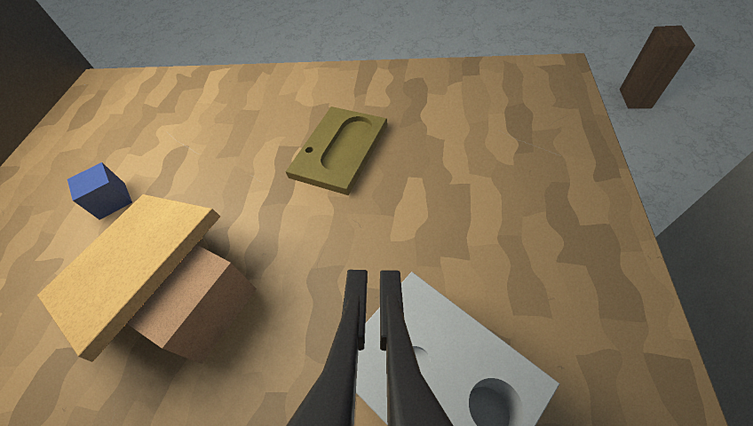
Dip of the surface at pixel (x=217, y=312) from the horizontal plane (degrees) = 90
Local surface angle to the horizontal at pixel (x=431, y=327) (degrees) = 0
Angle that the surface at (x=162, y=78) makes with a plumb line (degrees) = 90
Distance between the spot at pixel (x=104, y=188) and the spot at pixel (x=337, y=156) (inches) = 9.3
